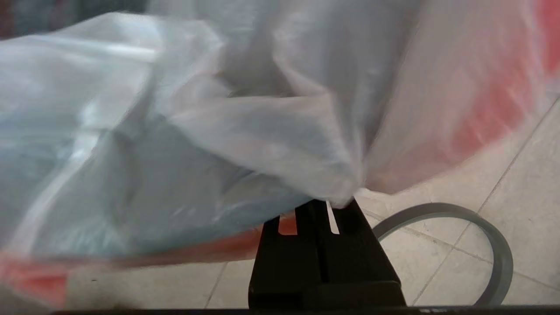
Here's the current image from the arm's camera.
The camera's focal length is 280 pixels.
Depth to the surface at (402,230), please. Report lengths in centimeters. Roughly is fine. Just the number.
40
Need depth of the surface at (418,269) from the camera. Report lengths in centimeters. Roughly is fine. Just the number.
42
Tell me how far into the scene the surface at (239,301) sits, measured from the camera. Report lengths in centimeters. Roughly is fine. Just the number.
42
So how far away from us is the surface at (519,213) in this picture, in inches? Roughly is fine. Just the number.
16
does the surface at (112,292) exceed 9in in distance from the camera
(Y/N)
Y
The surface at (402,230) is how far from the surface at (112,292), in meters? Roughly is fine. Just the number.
0.43
